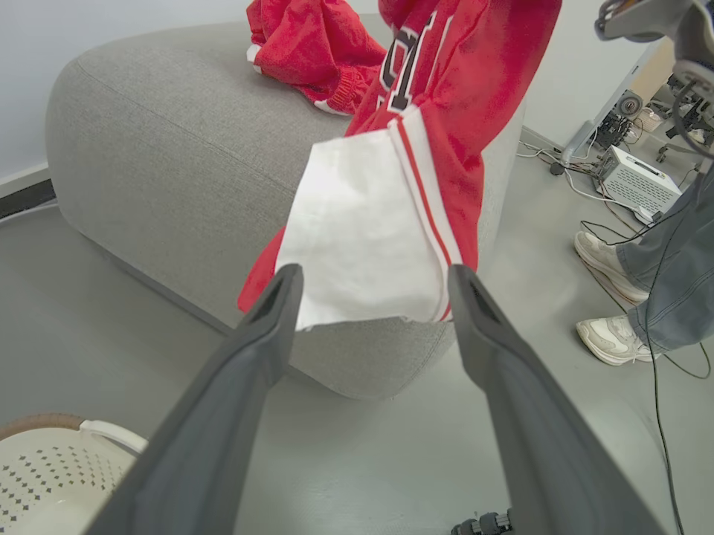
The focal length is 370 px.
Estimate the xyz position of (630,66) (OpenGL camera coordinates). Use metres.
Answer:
(0.961, 0.708, -1.211)

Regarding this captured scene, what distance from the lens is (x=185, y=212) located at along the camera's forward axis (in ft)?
1.13

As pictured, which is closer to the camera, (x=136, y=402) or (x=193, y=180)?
(x=193, y=180)

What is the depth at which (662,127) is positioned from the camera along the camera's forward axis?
224.2 centimetres

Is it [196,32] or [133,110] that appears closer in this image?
[133,110]

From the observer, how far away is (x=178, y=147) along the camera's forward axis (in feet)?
1.08

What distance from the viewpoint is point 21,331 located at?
0.43 metres

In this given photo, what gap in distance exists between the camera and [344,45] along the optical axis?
35.7 cm

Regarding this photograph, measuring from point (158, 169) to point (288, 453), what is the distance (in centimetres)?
34.6

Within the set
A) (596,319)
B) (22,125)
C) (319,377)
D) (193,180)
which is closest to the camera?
(193,180)

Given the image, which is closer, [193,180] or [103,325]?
[193,180]

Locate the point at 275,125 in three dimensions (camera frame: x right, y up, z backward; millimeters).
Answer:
(-78, 136, -345)

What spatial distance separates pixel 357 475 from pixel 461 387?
0.22 m

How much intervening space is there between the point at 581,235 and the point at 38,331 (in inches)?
46.32

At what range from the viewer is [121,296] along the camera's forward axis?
50.2 centimetres

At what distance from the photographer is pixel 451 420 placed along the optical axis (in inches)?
21.19

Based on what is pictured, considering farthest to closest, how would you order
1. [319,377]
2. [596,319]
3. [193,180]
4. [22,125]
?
[596,319]
[22,125]
[319,377]
[193,180]

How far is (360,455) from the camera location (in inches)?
18.32

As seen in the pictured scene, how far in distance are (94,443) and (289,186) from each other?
0.27 m

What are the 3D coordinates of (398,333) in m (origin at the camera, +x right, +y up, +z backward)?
(0.037, -0.059, -0.332)

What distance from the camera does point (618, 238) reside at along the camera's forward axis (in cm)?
112.4

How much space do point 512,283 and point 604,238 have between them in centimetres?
51.2

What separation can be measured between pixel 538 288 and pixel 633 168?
786 mm
